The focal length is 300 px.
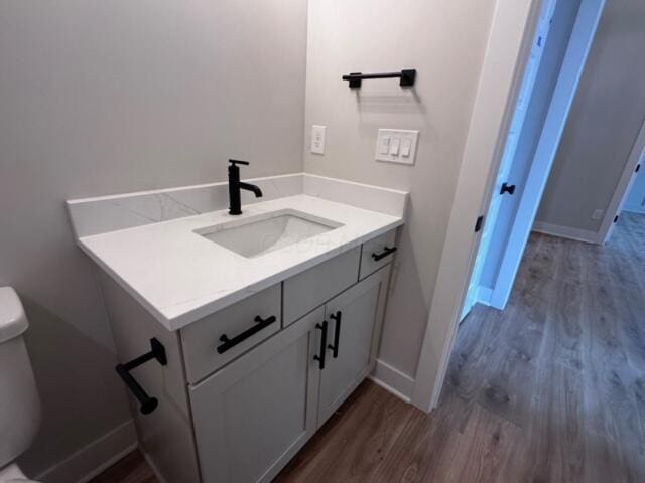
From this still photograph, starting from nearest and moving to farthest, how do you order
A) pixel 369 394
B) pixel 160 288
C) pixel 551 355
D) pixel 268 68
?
pixel 160 288 → pixel 268 68 → pixel 369 394 → pixel 551 355

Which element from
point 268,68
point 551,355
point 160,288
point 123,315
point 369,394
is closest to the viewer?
point 160,288

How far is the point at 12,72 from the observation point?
71 cm

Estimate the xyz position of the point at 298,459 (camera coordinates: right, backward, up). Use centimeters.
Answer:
(-9, -119, -86)

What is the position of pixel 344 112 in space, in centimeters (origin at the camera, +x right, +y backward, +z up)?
(9, -131, 56)

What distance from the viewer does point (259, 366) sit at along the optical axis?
0.81 m

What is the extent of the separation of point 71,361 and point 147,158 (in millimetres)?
703

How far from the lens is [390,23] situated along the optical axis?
1.10m

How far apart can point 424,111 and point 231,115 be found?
726 mm

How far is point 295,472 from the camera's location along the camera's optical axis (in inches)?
45.0

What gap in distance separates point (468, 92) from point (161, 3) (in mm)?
987

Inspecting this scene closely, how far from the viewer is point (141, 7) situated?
2.80ft

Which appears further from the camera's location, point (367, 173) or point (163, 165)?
point (367, 173)

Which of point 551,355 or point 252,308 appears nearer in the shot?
point 252,308

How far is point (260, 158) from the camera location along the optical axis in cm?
132

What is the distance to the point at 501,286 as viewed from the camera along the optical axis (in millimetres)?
2193

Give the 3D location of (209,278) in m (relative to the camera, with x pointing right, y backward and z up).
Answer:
(-0.26, -0.69, -0.08)

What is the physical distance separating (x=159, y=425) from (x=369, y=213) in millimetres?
1030

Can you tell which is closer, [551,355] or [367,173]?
[367,173]

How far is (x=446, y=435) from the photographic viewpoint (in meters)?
1.32

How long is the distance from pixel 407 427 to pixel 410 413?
78 mm

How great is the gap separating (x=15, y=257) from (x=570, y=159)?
4836mm

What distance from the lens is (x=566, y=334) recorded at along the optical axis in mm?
1992
